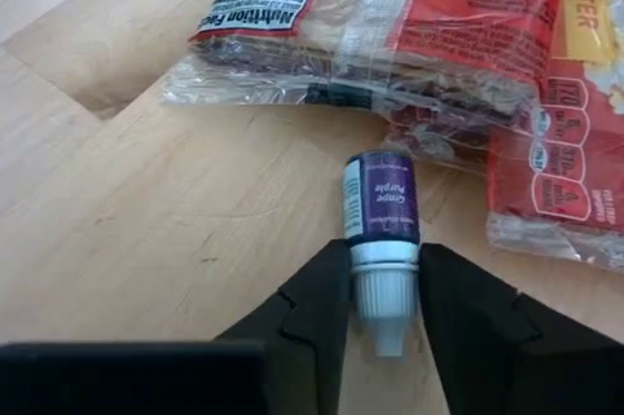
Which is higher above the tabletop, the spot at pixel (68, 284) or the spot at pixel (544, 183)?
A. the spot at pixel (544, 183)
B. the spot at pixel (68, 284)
A. the spot at pixel (544, 183)
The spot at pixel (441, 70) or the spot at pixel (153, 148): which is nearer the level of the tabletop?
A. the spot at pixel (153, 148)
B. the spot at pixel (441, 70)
A. the spot at pixel (153, 148)
